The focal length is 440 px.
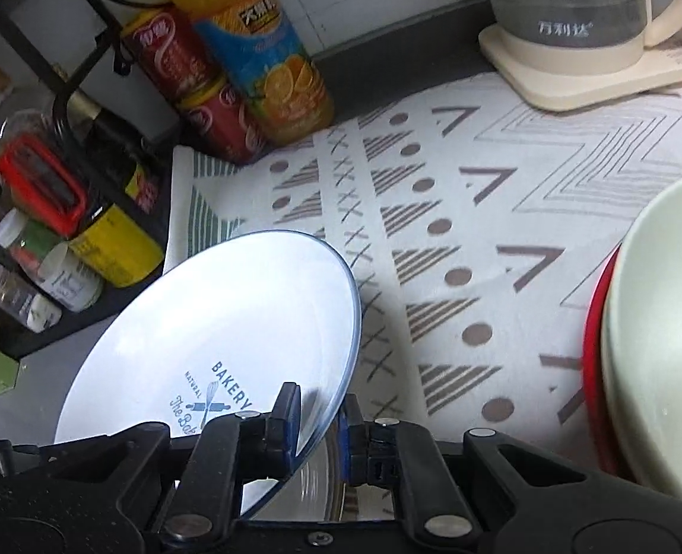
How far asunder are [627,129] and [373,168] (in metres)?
0.222

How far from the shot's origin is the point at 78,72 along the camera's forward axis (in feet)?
0.933

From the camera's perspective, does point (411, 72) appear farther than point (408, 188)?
Yes

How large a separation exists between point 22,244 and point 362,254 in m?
0.331

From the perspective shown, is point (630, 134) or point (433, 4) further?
point (433, 4)

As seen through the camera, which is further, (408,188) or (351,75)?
(351,75)

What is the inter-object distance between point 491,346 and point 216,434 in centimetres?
19.5

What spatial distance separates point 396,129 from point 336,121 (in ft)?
0.245

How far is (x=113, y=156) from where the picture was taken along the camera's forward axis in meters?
0.333

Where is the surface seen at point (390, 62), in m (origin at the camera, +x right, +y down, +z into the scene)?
(0.055, -0.231, 0.436)

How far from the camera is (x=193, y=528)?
52 millimetres

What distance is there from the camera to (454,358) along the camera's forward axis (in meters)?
0.248

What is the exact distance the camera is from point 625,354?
118 millimetres

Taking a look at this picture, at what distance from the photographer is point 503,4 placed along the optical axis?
30.6 cm

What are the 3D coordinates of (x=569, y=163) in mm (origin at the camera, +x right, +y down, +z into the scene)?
(172, -86, 293)

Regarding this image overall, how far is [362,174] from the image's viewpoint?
37.3cm

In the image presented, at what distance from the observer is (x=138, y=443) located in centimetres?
7.9
